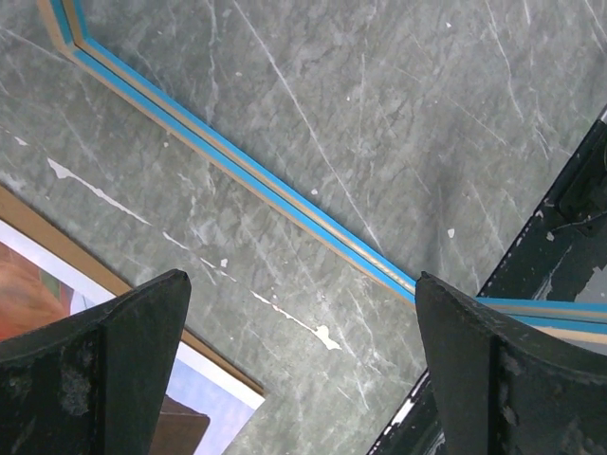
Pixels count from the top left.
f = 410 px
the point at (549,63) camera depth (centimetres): 44.8
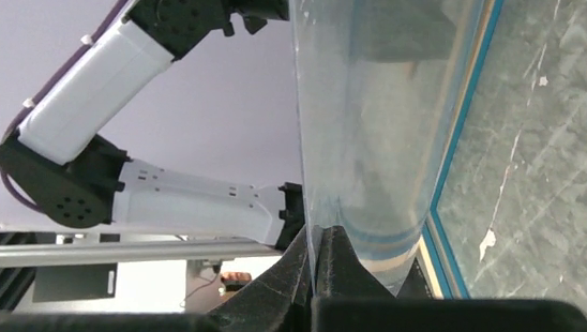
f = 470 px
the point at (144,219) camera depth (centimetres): 56.1
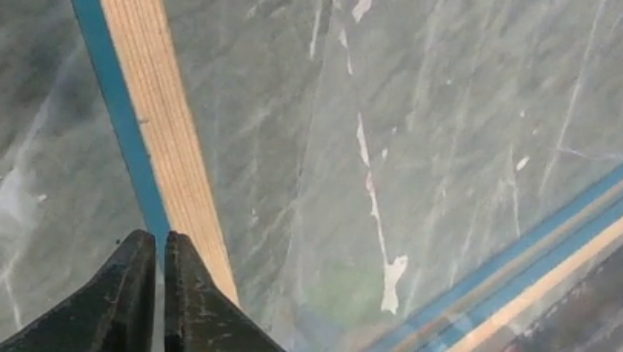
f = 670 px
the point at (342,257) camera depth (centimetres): 26.7
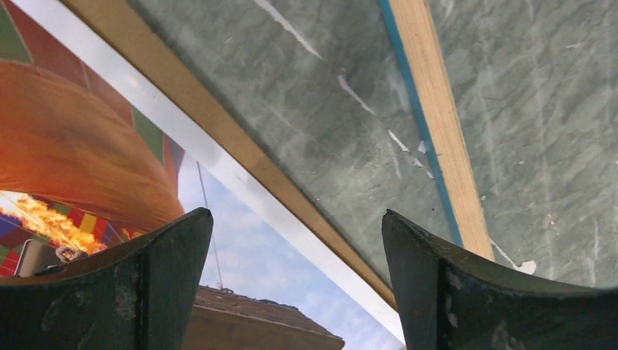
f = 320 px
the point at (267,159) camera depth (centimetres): 17.5
